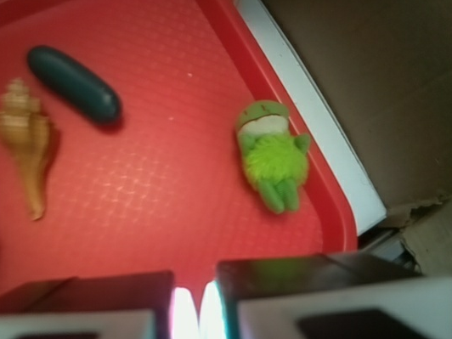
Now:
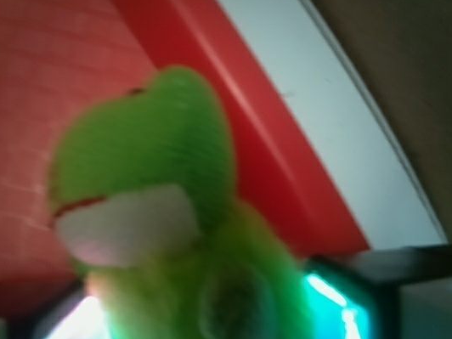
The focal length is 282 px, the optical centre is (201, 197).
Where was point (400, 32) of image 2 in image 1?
[337, 81]
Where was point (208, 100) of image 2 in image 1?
[268, 99]
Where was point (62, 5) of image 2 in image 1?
[214, 62]
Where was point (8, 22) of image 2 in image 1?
[194, 65]
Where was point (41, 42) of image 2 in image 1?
[206, 75]
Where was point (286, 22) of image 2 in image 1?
[295, 75]
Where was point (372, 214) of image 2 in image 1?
[327, 154]
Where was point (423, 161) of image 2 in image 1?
[350, 134]
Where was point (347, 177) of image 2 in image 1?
[316, 138]
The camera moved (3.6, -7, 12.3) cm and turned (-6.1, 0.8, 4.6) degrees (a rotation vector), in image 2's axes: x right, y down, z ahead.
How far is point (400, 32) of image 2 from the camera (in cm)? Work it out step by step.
Match in image 1: (337, 81)
Lens distortion: too large to triangulate
Depth by eye ≈ 7.2 cm
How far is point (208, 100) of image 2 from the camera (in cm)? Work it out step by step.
Match in image 1: (268, 99)
Lens distortion: small
Without the rotation = (268, 99) rotated by (6.1, -0.8, -4.6) degrees = (257, 59)
Parallax in x = 257 - 208 = 49 px
Pixels from centre = 257 - 201 = 56 px
Depth = (focal length × move right - pixels from centre × move ahead) / parallax = (282 × 3.6 - 56 × 12.3) / 49 = (1015.2 - 688.8) / 49 = 326.4 / 49 = 6.7 cm
